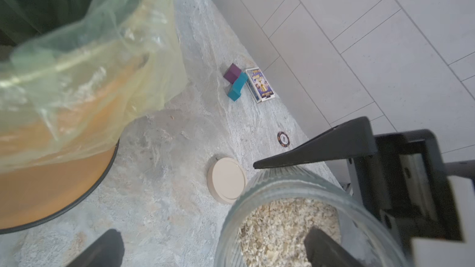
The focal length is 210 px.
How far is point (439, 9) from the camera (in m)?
0.38
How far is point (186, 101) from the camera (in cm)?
42.8
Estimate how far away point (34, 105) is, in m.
0.07
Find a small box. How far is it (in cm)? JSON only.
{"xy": [258, 84], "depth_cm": 54.5}
